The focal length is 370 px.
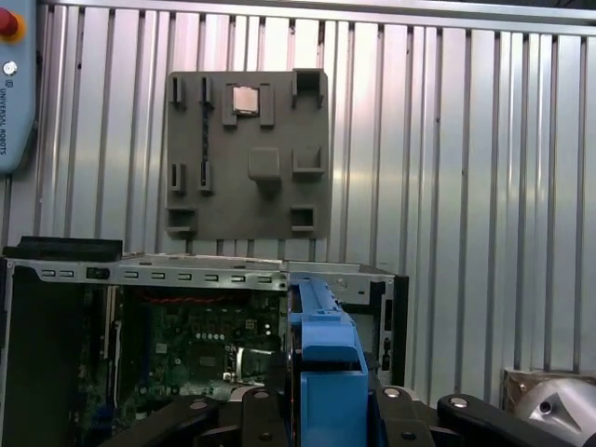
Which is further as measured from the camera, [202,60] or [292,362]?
[202,60]

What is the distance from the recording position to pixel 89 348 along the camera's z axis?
0.451 metres

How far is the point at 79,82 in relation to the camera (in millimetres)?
486

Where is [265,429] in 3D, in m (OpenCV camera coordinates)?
(-0.008, 0.051, 0.093)

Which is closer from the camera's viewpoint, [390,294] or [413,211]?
[390,294]

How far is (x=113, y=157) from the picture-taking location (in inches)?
18.96

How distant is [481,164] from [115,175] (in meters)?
0.485

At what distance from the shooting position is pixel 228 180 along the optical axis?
47.4 centimetres

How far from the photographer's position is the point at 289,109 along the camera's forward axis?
479mm

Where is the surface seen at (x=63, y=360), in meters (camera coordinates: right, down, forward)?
(-0.263, 0.151, 0.415)

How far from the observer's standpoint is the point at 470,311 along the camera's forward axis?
48.5 cm

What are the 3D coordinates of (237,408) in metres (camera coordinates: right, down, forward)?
(-0.018, 0.055, 0.112)

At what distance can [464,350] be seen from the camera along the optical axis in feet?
1.586

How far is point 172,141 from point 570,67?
546 mm

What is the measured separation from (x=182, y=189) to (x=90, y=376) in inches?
10.09

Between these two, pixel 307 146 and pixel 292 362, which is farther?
pixel 307 146

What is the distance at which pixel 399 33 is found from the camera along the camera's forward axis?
1.629 ft

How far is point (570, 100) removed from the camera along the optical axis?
498 millimetres

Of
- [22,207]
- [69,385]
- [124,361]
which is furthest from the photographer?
[22,207]

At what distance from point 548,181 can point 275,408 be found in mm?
534

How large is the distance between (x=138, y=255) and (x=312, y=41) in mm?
355

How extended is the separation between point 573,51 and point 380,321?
1.584 feet

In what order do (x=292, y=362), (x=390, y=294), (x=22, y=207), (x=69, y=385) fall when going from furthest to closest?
(x=22, y=207), (x=69, y=385), (x=390, y=294), (x=292, y=362)
